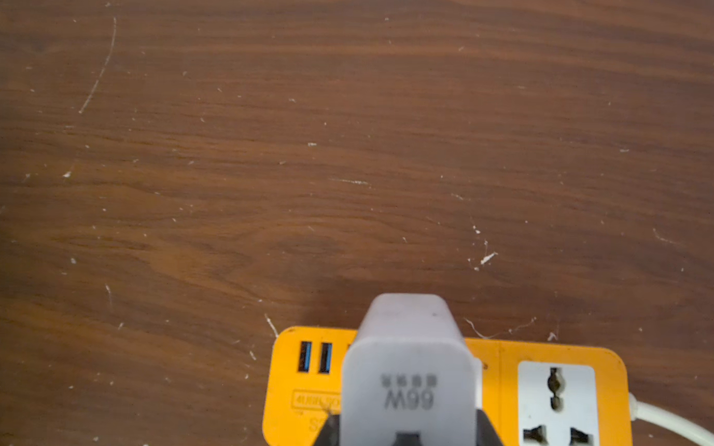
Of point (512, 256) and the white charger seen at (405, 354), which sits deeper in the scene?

point (512, 256)

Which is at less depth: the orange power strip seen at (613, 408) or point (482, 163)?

orange power strip seen at (613, 408)

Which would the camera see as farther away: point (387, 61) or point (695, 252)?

point (387, 61)

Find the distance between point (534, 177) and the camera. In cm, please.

19.9

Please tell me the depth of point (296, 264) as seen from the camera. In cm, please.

20.6

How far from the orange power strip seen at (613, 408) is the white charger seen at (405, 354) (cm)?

12.6

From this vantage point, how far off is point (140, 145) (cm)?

24.6

